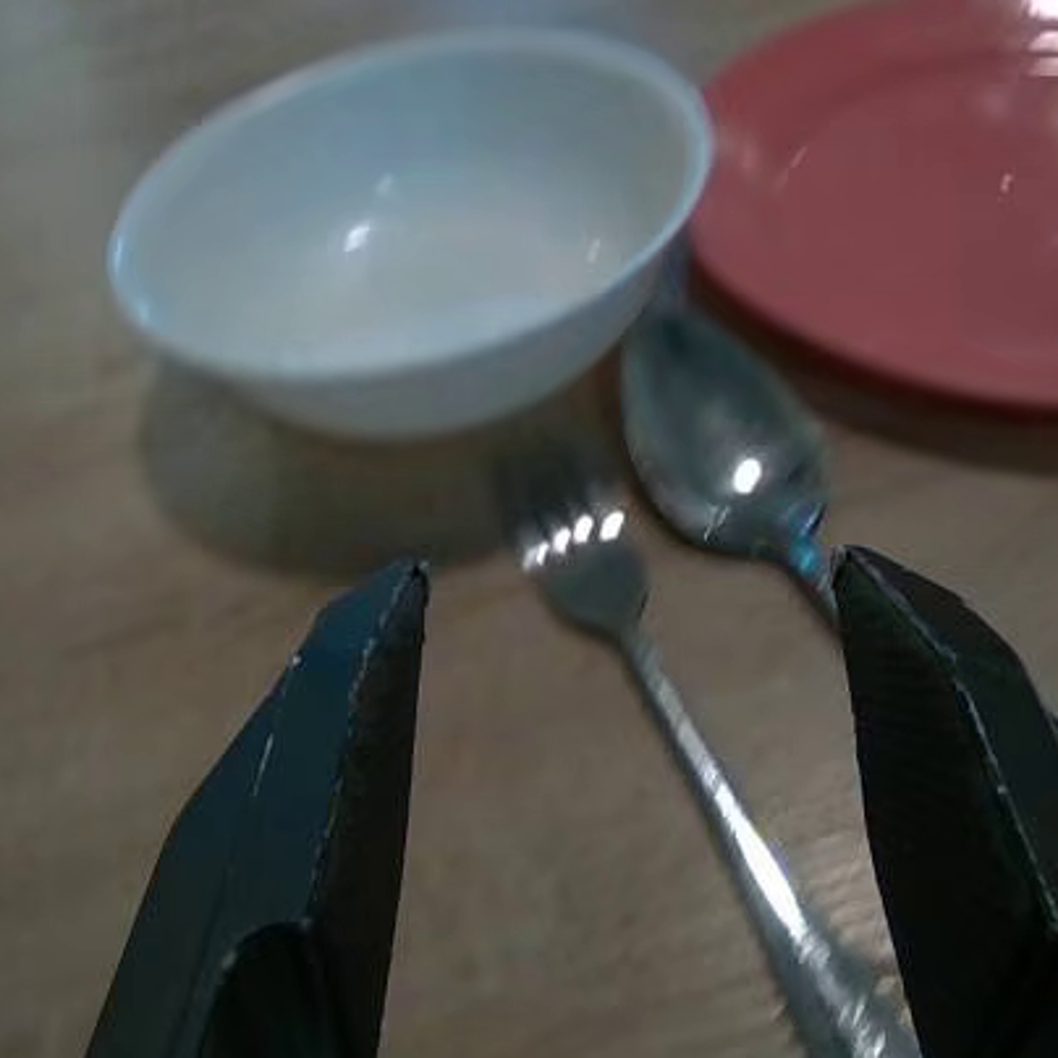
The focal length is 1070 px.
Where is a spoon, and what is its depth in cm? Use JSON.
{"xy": [726, 446], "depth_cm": 24.2}
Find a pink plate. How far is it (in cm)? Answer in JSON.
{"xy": [983, 218], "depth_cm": 29.8}
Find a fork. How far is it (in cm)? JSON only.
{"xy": [860, 1048], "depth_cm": 16.5}
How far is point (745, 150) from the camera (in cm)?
31.8
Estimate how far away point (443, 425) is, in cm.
24.8
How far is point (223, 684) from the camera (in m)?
0.229
